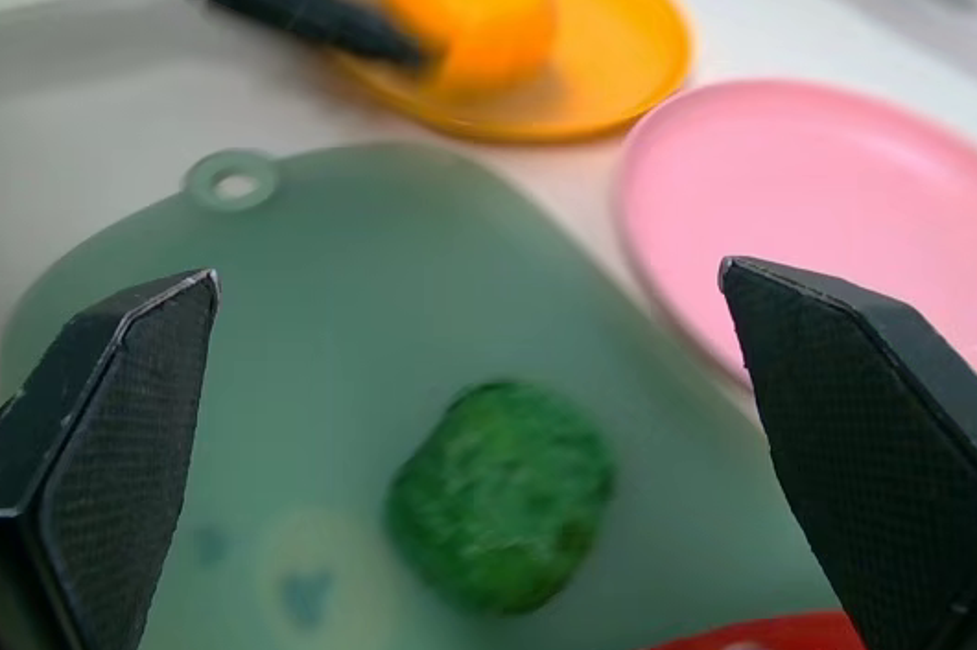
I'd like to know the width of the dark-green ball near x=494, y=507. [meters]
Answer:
roughly 0.048 meters
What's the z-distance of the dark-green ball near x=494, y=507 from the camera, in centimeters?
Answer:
roughly 17.7 centimeters
